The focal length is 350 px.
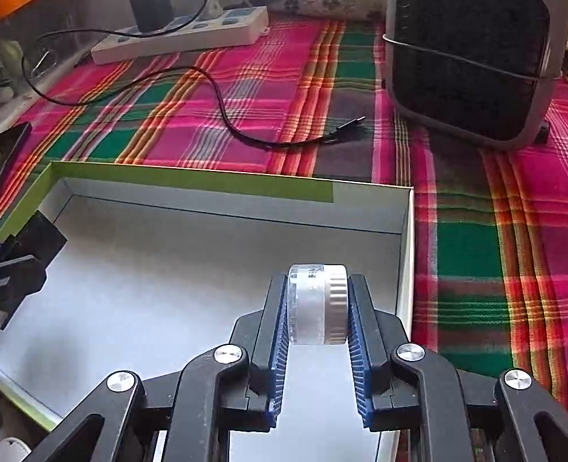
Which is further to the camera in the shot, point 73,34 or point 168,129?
point 73,34

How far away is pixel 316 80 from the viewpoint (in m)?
0.29

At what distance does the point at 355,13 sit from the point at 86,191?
35.8 cm

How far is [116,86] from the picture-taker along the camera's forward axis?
35.7cm

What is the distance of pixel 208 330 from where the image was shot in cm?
16.2

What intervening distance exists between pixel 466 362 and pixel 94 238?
0.732ft

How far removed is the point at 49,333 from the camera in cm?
16.9

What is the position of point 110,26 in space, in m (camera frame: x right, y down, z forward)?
(-0.322, -0.354, 0.500)

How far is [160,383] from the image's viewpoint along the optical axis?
7.7 cm

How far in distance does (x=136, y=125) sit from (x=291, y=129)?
0.14 m

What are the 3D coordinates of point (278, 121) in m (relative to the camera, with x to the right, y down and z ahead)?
(-0.005, -0.082, 0.258)

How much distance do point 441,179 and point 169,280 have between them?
0.17m

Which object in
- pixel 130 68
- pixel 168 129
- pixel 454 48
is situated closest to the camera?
pixel 454 48

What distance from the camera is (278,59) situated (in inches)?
12.89

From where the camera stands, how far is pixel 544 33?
127mm

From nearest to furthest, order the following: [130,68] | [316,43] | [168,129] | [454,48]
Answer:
[454,48], [168,129], [316,43], [130,68]

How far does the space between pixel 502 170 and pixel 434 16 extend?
0.11 metres

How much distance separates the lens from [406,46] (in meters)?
0.19

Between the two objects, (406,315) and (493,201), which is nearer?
(406,315)

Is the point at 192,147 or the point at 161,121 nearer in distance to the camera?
the point at 192,147

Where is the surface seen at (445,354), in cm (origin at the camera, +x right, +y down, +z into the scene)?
(7.0, 5.6, 13.9)

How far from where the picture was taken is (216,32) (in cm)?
35.8

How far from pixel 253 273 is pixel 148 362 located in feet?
0.23
